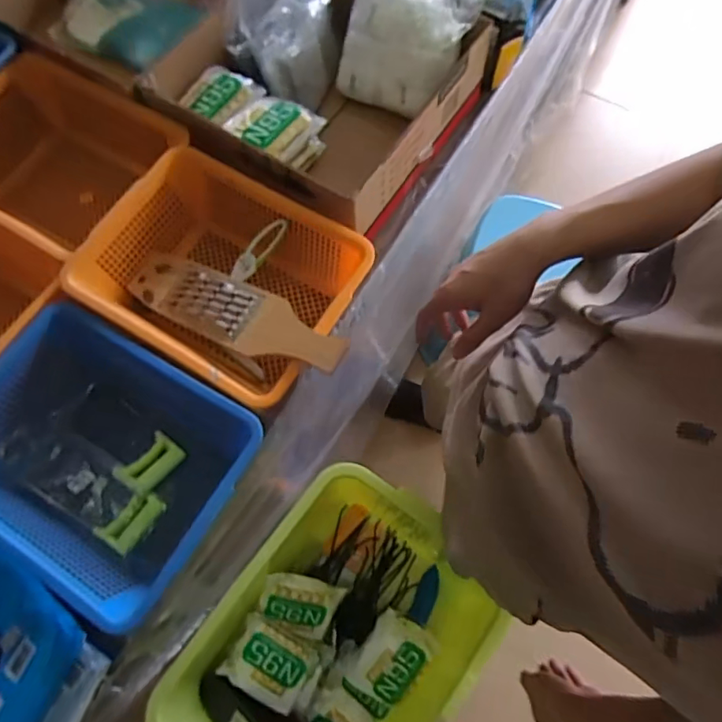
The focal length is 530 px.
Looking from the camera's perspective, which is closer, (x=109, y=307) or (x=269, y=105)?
(x=109, y=307)

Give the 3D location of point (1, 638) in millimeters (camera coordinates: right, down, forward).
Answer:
(-442, 341, 646)

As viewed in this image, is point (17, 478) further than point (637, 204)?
Yes

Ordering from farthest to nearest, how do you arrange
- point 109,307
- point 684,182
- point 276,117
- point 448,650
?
point 448,650 → point 276,117 → point 109,307 → point 684,182

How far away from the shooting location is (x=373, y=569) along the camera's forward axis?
107.3cm

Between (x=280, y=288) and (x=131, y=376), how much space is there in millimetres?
276

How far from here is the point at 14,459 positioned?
74.7 centimetres

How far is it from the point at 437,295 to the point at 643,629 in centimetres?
33.8

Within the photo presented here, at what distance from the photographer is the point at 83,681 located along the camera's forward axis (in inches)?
24.56

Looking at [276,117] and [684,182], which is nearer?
[684,182]

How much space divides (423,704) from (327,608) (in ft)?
0.832

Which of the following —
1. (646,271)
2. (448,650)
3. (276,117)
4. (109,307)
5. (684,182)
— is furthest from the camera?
(448,650)

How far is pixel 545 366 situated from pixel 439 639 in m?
0.783

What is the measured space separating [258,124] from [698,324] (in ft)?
2.569

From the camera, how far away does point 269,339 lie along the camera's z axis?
686mm

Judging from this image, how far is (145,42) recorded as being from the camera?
104.1 cm

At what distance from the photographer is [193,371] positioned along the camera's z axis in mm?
695

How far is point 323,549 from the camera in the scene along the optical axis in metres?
1.110

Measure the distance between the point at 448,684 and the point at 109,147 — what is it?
1.135 metres

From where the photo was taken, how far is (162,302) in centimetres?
78.8

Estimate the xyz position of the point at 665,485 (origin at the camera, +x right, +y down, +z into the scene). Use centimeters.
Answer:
(15.0, 6.2, 25.9)

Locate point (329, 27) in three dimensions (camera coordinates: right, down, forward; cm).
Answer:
(-5.6, -59.9, 94.4)

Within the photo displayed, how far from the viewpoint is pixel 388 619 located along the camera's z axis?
0.973m
